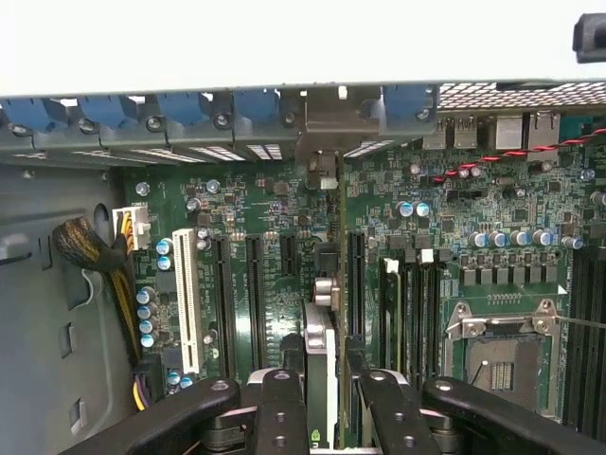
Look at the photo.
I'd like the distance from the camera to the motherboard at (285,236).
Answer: Somewhere near 21.9 centimetres.
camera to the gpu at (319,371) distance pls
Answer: The depth is 13.2 centimetres.
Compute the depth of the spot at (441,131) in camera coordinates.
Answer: Looks like 20.7 centimetres.
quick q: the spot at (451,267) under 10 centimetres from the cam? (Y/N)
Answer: N
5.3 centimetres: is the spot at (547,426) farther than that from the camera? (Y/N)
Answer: Y
